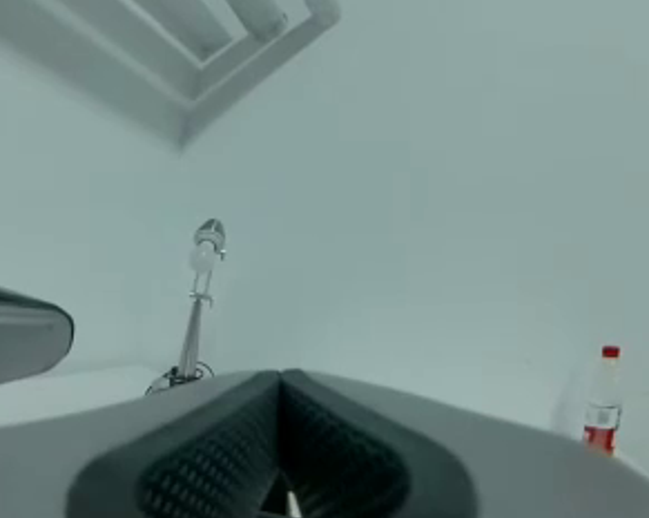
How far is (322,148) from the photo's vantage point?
89.9 centimetres

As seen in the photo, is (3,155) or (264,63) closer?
(3,155)

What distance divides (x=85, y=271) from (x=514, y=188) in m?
1.092

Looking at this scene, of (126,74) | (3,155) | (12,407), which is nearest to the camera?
(12,407)

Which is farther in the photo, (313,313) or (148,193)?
(148,193)

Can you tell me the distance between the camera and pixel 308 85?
3.101ft

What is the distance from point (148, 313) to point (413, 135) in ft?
3.078

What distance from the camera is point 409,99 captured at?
33.37 inches

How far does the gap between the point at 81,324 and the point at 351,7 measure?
4.208 ft

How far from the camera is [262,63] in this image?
1.017 meters

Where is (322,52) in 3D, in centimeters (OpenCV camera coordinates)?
(0.8, -65.3, 95.1)

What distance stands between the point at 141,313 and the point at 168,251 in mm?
214

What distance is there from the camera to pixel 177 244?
0.995 m

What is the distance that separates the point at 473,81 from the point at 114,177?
103.8 cm

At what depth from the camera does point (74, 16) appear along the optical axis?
621mm

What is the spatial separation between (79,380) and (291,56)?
113.1cm

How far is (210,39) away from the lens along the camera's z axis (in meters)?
1.065

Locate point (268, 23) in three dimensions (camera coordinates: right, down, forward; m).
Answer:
(-0.172, -0.802, 0.969)

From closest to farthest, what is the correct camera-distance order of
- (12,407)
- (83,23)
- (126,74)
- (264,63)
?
(12,407), (83,23), (126,74), (264,63)

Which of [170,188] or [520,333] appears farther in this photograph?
[170,188]

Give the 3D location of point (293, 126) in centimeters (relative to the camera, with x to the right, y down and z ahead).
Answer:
(-8.6, -39.1, 93.9)

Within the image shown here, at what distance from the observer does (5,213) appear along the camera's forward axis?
0.549 metres

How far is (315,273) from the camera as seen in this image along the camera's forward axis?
852 millimetres
